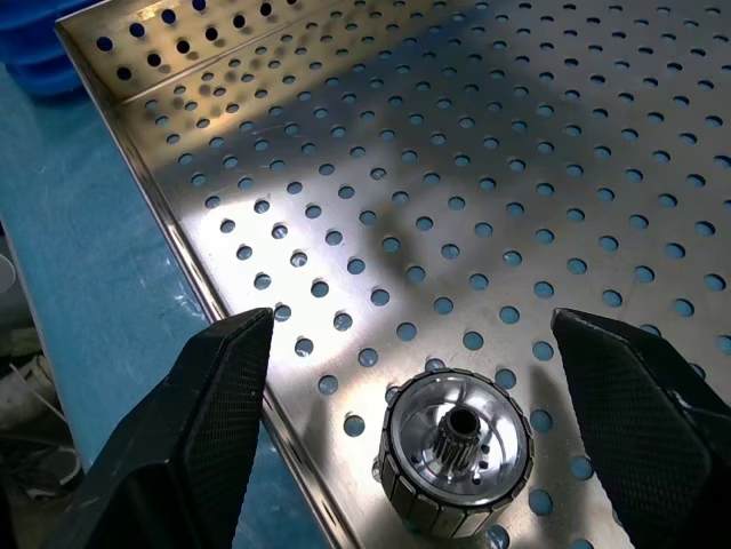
width across the roller at pixel (457,453) ... 0.038 metres.
